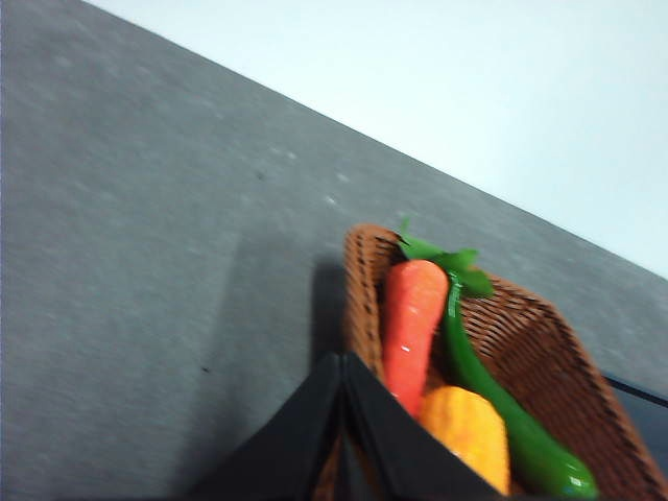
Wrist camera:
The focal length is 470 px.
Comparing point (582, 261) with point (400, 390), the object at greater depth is point (582, 261).
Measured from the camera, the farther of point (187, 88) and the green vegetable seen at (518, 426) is point (187, 88).
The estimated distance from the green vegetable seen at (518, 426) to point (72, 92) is 448mm.
